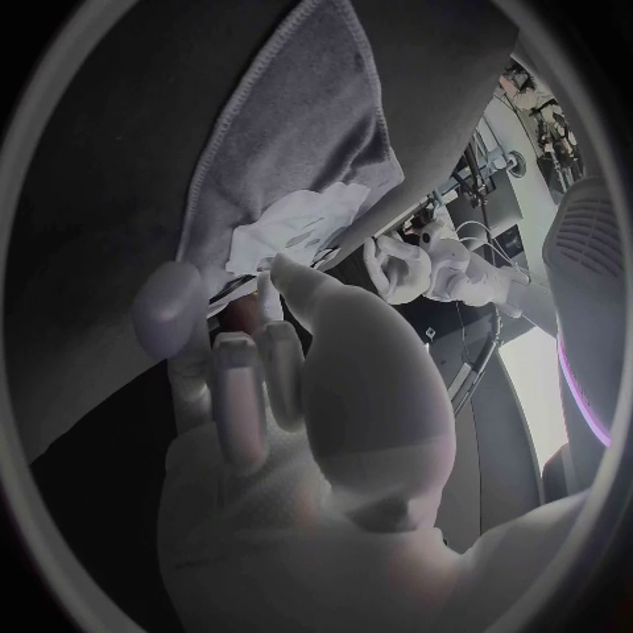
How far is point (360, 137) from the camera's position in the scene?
112 millimetres

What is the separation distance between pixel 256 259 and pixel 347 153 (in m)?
0.14

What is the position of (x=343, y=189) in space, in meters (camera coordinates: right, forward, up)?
(0.039, 0.191, 0.123)

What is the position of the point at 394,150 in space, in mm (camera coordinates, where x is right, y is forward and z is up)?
(102, 166, 162)

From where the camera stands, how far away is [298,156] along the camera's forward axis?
110mm

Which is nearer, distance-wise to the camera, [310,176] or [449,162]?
[310,176]

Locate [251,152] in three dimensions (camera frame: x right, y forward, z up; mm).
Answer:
(-35, 84, 78)

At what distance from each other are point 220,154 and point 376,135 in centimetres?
12.1

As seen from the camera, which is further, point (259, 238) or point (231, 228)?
point (259, 238)

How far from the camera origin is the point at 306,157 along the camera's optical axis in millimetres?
116

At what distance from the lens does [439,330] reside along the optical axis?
2021 mm

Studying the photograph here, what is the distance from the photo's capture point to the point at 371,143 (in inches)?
4.67

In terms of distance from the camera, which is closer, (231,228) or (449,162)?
(231,228)

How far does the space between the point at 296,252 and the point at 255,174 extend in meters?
0.19

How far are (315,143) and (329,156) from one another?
0.02 meters

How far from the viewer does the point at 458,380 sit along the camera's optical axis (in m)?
0.60

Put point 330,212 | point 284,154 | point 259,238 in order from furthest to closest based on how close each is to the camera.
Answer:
point 330,212
point 259,238
point 284,154

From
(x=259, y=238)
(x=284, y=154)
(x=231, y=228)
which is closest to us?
(x=284, y=154)

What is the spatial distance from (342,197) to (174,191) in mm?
192

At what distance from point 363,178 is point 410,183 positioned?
8.31 inches

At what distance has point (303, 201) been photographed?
0.17 meters

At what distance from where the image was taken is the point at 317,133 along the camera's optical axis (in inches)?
3.88

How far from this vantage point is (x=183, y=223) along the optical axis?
3.85 inches
